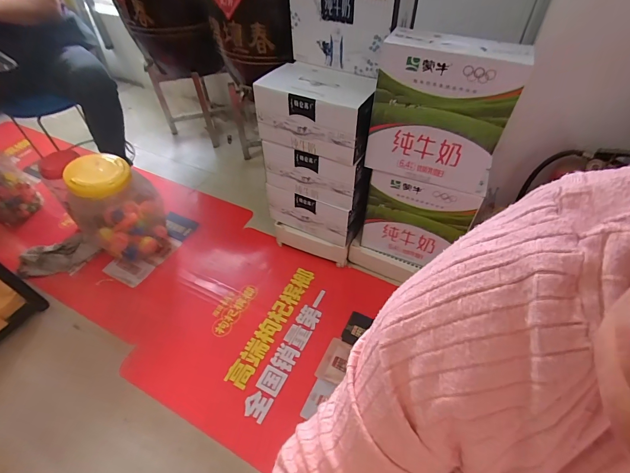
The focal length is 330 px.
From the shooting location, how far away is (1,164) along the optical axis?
1.242 meters

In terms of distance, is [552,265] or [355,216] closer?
[552,265]

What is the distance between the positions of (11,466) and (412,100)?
1195 millimetres

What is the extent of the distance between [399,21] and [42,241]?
1503 millimetres

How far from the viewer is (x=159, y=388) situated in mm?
843

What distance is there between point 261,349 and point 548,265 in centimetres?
85.8

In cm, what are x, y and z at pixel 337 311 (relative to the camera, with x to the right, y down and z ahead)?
(6.6, 22.3, 98.6)

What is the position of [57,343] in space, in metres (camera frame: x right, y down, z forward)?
(-0.713, 0.297, 0.923)

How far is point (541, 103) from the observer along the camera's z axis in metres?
0.641

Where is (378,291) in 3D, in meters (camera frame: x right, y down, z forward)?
(0.196, 0.169, 1.023)

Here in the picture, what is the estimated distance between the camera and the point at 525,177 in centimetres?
82.6

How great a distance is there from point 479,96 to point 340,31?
0.375 metres

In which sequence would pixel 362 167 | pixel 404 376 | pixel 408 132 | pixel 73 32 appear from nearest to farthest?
pixel 404 376 < pixel 408 132 < pixel 362 167 < pixel 73 32

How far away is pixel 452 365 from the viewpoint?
17.3 cm

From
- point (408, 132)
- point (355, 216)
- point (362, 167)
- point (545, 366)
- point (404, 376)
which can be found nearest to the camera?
point (545, 366)

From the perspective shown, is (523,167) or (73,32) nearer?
(523,167)

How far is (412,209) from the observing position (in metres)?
0.874

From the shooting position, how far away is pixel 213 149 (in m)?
1.553

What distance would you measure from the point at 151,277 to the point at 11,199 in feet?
2.134

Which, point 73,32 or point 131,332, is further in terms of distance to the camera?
point 73,32

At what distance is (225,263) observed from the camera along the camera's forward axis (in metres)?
1.115

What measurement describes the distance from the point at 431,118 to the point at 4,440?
3.975ft

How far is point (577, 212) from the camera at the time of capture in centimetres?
15.5
